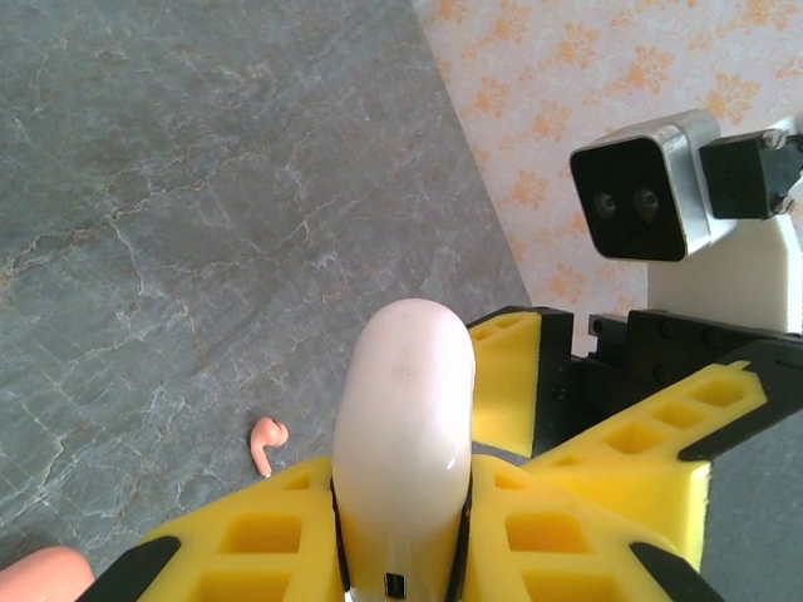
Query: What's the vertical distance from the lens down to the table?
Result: 24.9 centimeters
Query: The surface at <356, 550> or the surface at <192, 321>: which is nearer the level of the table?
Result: The surface at <192, 321>
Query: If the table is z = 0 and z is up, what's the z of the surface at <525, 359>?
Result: 17.1 centimeters
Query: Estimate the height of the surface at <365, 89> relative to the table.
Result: 0.0 centimeters
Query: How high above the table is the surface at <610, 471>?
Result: 21.6 centimeters
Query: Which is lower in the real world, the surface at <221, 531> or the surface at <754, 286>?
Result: The surface at <221, 531>
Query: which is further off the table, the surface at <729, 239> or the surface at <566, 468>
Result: The surface at <729, 239>
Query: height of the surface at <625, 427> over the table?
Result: 21.7 centimeters
